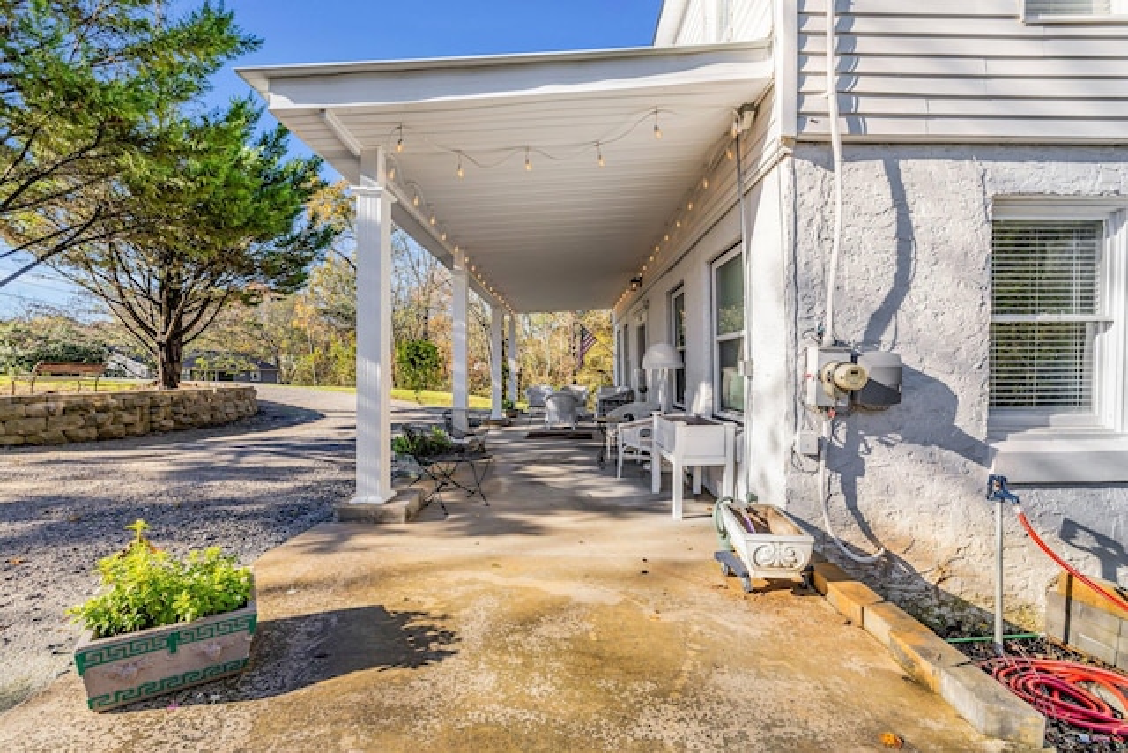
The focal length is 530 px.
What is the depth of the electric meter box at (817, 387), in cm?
315.6
